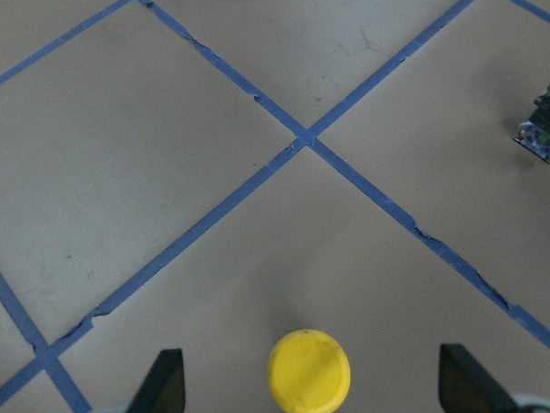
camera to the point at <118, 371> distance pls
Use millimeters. 270
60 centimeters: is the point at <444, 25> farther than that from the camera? no
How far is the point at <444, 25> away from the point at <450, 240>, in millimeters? 202
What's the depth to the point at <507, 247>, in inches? 11.3
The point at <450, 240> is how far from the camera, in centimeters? 29.1
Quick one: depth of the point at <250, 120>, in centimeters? 34.2
